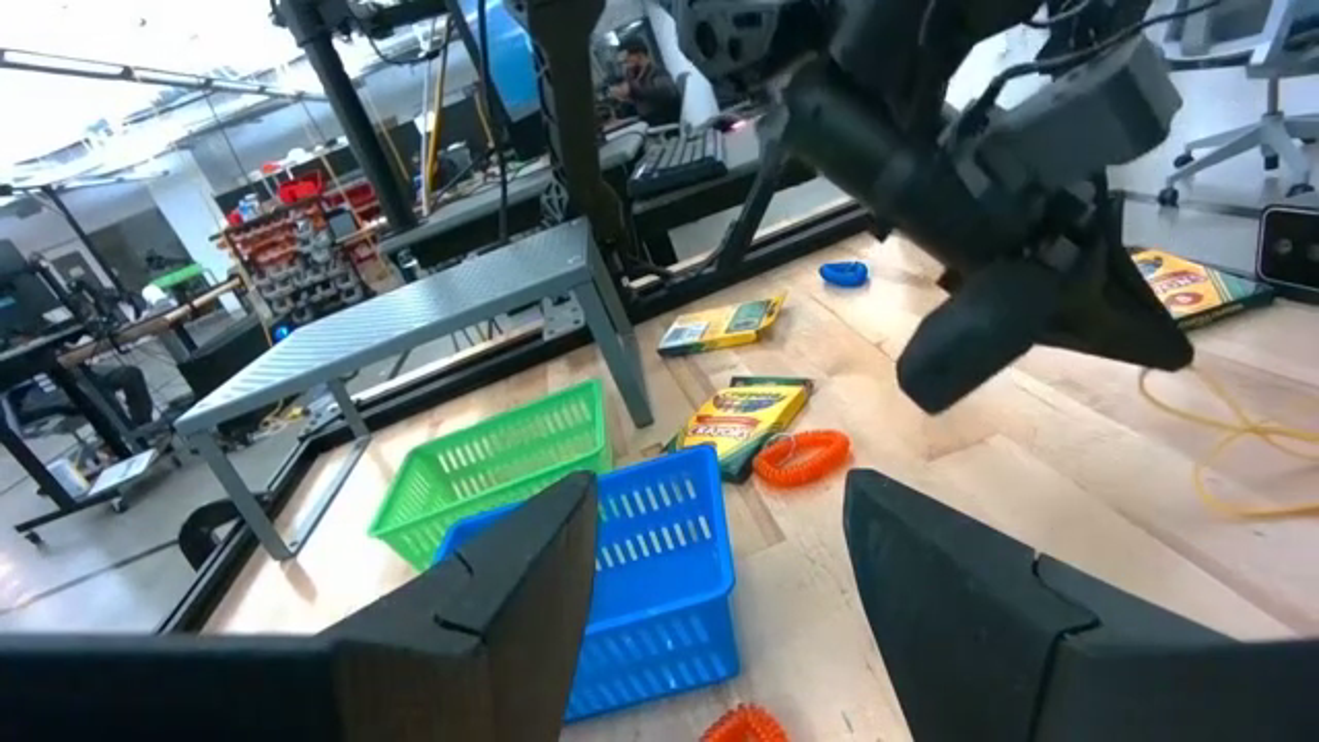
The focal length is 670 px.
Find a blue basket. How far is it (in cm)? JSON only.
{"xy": [656, 646], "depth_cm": 26.5}
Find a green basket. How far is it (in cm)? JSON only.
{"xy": [483, 466], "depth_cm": 49.0}
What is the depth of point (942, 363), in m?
0.26
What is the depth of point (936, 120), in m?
0.28
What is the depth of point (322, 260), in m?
4.25
